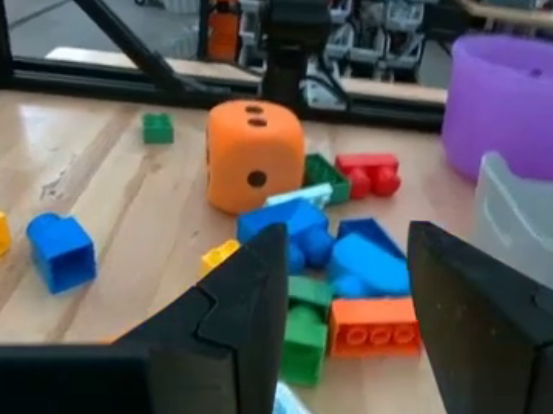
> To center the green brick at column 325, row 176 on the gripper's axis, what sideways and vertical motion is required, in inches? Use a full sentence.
To center the green brick at column 325, row 176 on the tool axis, the gripper moves 0.6 in right and 5.1 in down.
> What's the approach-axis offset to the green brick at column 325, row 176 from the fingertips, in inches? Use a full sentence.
Along where the gripper points, the separation between its tips and the green brick at column 325, row 176 is 13.5 in.
